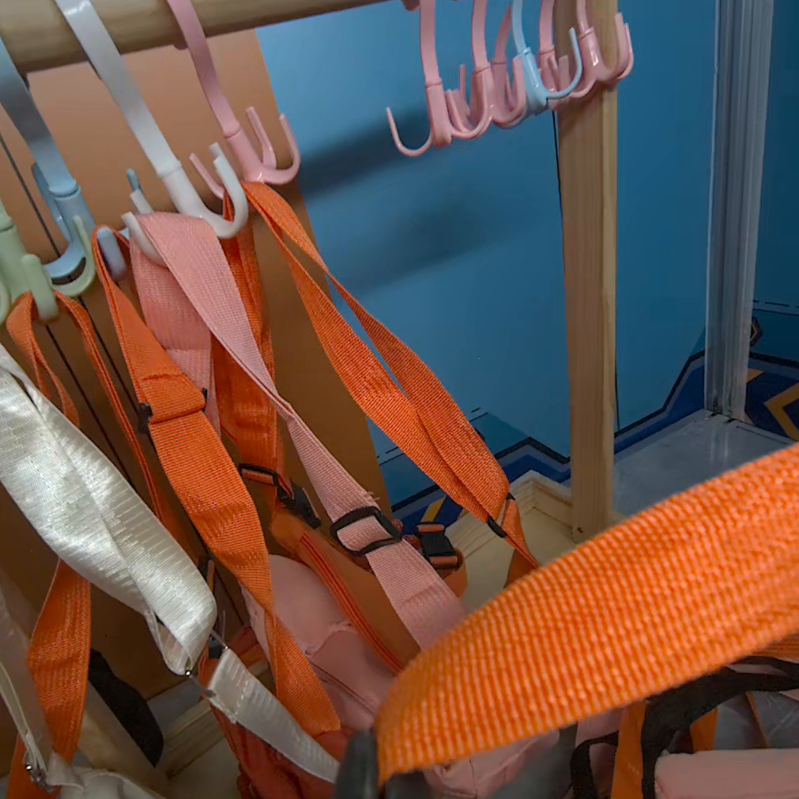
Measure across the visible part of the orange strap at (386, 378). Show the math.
Real span ≈ 4.5 cm
Endpoints: (358, 403), (415, 354)
Span in pixels = √((415 - 358)² + (403 - 354)²) = 75 px
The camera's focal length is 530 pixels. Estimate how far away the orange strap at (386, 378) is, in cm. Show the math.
Depth = focal length × real span / span in pixels = 530 × 4.5 / 75 = 31.8 cm
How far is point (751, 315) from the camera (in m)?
0.805
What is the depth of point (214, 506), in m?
0.308
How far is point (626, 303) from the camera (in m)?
0.767
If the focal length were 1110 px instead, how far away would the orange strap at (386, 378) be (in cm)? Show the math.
Depth = focal length × real span / span in pixels = 1110 × 4.5 / 75 = 66.6 cm
